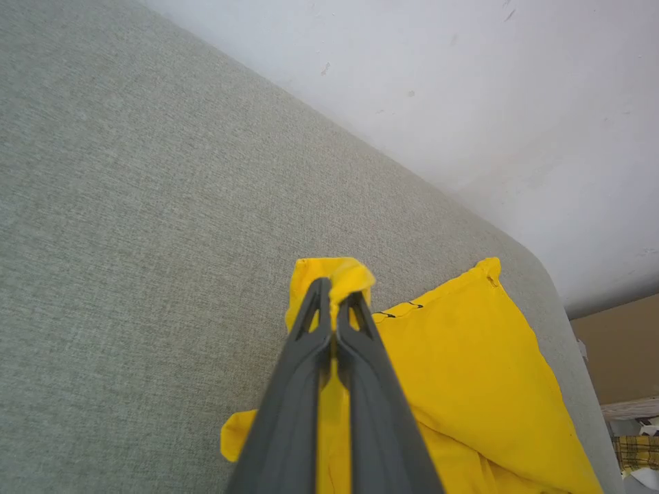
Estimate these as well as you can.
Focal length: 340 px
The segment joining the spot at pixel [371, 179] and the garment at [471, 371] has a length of 22 cm.
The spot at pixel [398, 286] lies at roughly 31 cm from the camera.
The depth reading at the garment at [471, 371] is 30 cm.
